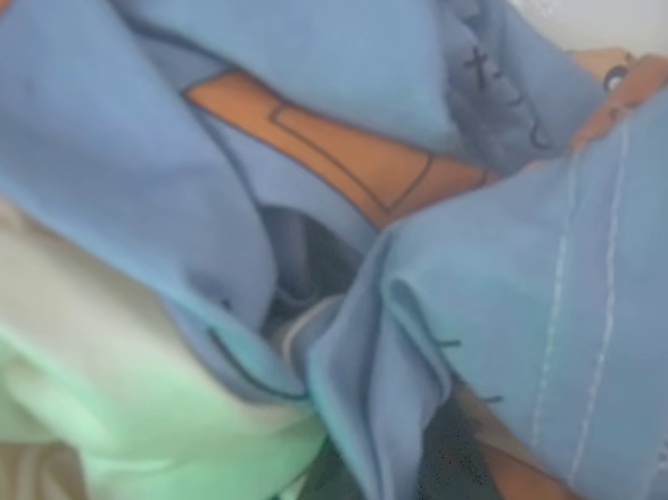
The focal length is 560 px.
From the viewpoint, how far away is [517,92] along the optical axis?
0.083 metres

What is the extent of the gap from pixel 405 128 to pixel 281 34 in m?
0.017

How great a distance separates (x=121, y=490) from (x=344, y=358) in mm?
38

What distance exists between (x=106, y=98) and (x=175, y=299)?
0.023m

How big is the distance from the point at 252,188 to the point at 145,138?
0.042 feet

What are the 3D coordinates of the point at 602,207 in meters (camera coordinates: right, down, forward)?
(0.029, -0.005, 0.059)

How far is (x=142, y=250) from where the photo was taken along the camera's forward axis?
6.6 centimetres

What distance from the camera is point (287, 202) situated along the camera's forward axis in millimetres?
70

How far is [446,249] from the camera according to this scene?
0.064 metres

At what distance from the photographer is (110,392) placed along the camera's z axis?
70mm

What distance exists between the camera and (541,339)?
6.1 centimetres

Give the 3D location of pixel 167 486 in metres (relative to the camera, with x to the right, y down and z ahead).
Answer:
(-0.023, 0.033, 0.078)

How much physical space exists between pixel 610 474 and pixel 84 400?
6.4cm

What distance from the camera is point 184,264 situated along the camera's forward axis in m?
0.066

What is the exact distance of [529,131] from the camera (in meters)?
0.084

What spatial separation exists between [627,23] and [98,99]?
0.090 m

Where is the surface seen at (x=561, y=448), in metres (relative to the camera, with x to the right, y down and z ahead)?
(0.027, 0.024, 0.064)

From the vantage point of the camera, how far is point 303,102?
68 mm
